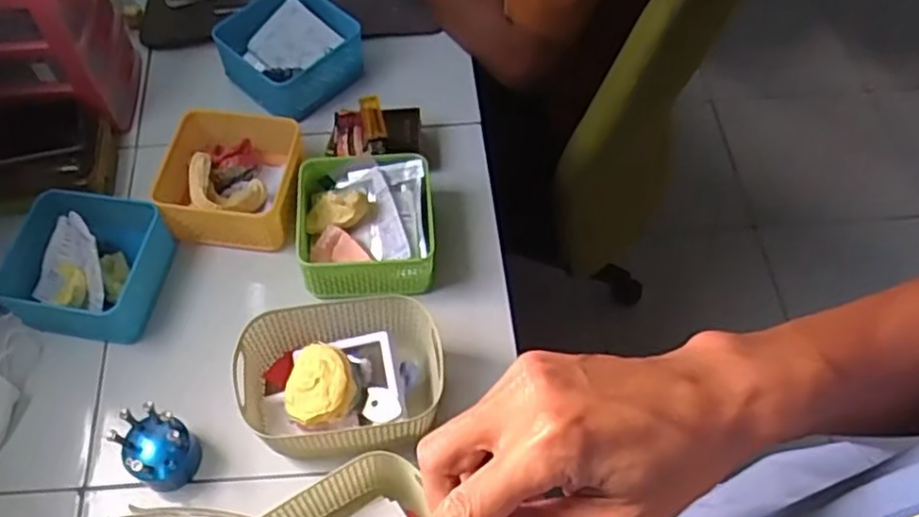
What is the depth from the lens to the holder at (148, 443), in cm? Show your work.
Opposite edges: (111, 430), (194, 478)
Physical size across the view: about 8.5 cm
Apparent size = sqrt((194 - 111)^2 + (478 - 430)^2) = 96 px
Focal length: about 700 px
Distance = focal length * physical size / apparent size = 700 * 8.5 / 96 = 62.0 cm
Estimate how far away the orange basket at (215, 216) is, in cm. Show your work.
Opposite edges: (153, 183), (297, 182)
Physical size across the view: about 15.2 cm
Apparent size = sqrt((297 - 153)^2 + (183 - 182)^2) = 144 px
Distance = focal length * physical size / apparent size = 700 * 15.2 / 144 = 73.9 cm
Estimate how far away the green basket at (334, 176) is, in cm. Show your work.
Opposite edges: (365, 157), (365, 296)
Physical size across the view: about 14.1 cm
Apparent size = 296 - 157 = 139 px
Distance = focal length * physical size / apparent size = 700 * 14.1 / 139 = 71.0 cm
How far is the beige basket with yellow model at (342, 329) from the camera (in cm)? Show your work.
Opposite edges: (232, 378), (444, 378)
Physical size across the view: about 18.6 cm
Apparent size = 444 - 232 = 212 px
Distance = focal length * physical size / apparent size = 700 * 18.6 / 212 = 61.4 cm
